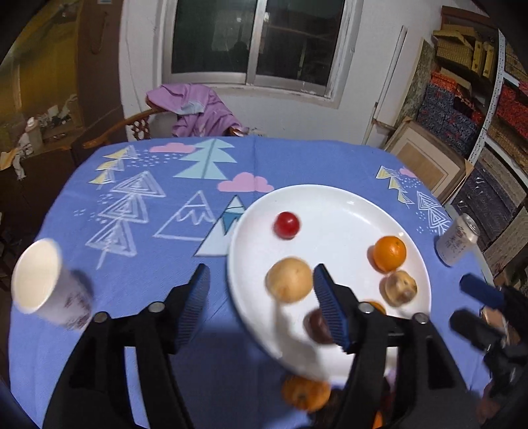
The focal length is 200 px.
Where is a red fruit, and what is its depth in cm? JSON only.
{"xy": [286, 225], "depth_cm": 22.8}
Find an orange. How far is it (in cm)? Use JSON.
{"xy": [389, 253], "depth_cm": 20.8}
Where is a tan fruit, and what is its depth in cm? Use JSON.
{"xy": [289, 280], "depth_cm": 17.6}
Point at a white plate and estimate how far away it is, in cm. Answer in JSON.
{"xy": [337, 205], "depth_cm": 28.6}
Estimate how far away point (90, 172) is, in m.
0.292
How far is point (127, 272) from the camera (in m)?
0.189
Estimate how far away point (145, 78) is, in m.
0.829
